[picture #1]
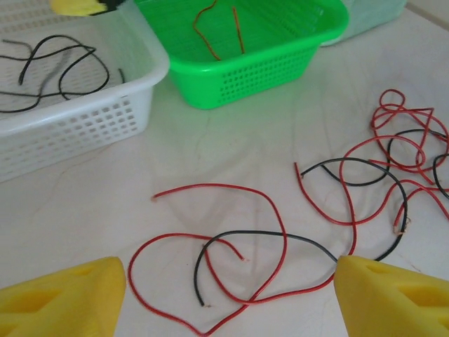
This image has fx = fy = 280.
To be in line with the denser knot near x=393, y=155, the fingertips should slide 21 cm right.
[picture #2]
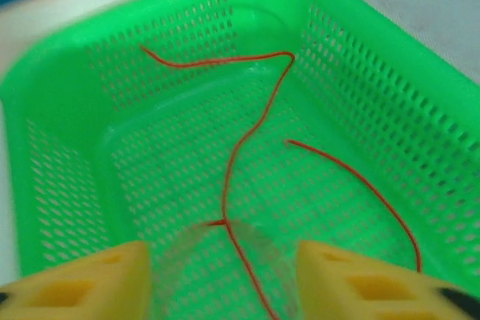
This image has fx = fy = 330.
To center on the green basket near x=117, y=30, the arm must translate left.
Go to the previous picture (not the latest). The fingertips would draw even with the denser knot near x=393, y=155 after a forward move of 25 cm.
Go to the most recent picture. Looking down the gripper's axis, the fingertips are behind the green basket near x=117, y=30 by 20 cm.
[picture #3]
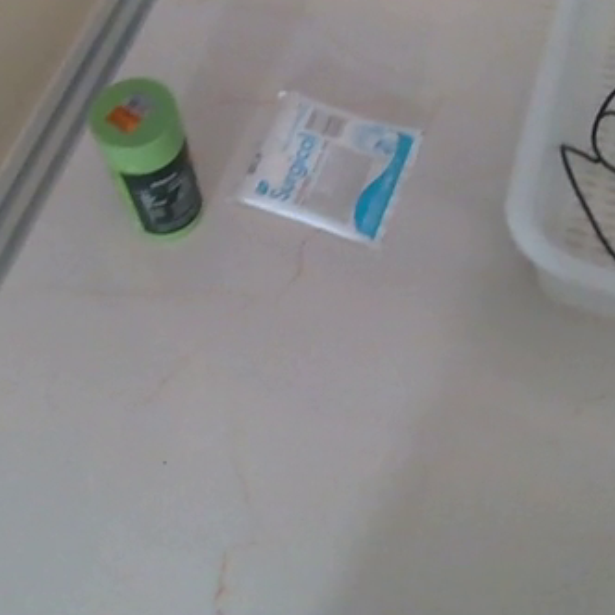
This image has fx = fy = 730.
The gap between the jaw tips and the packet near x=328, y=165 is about 40 cm.
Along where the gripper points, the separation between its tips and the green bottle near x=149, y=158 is 30 cm.
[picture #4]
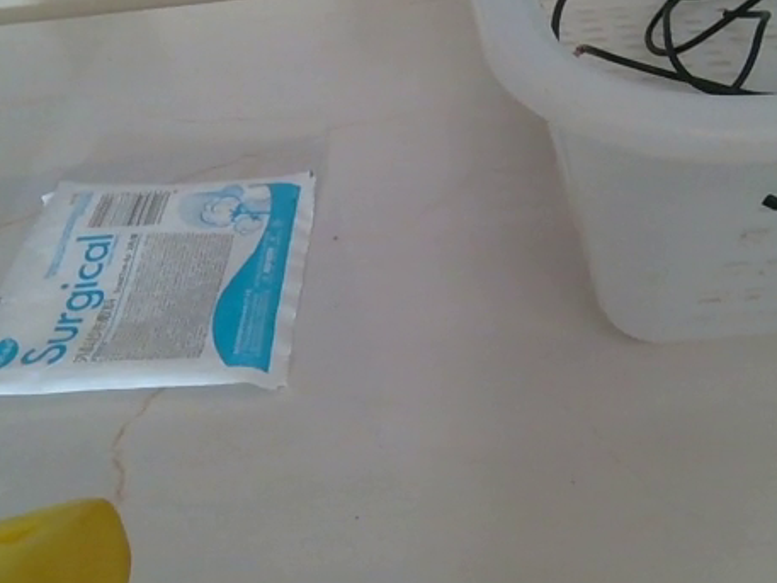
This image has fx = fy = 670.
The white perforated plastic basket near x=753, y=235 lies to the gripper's right.
